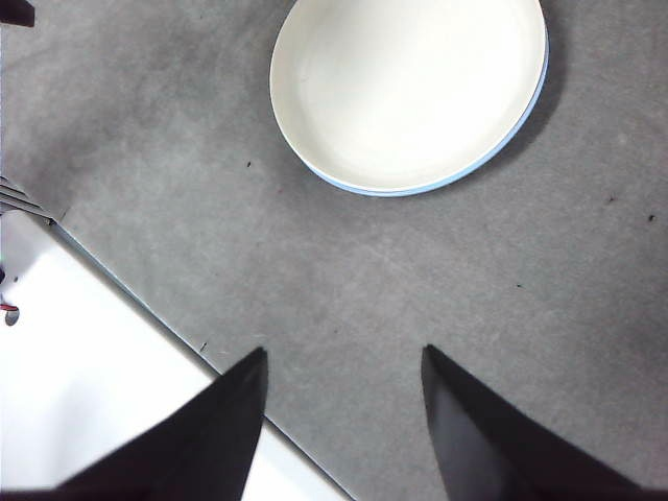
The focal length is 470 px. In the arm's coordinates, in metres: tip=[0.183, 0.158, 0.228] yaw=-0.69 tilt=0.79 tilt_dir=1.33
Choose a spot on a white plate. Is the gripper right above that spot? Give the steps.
White plate: at (398, 94)
Where the gripper would land: (468, 390)
Gap right in the image ~ -0.034 m
Gap up in the image ~ 0.221 m
Image right, in the arm's axes = (cos(yaw), sin(yaw)) = (cos(-0.69), sin(-0.69)) = (0.771, -0.637)
Image up, in the arm's axes = (-sin(yaw), cos(yaw)) = (0.637, 0.771)
Move = gap right * image right + gap up * image up = -0.034 * (0.771, -0.637) + 0.221 * (0.637, 0.771) = (0.115, 0.192) m
Target = tip + move = (0.183, 0.158) + (0.115, 0.192) = (0.298, 0.350) m
Length of the move = sqrt(0.115**2 + 0.192**2) = 0.224 m
Lined up (within 0.02 m)? 0.224 >= 0.02, so no
